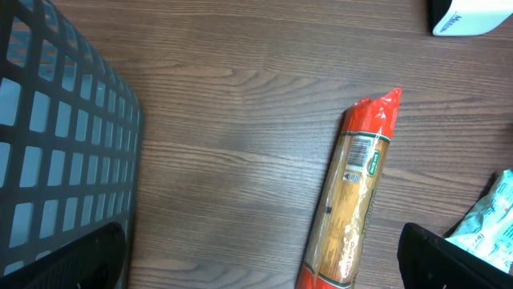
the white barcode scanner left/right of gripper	Right
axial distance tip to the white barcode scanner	324 mm
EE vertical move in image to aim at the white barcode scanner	Up
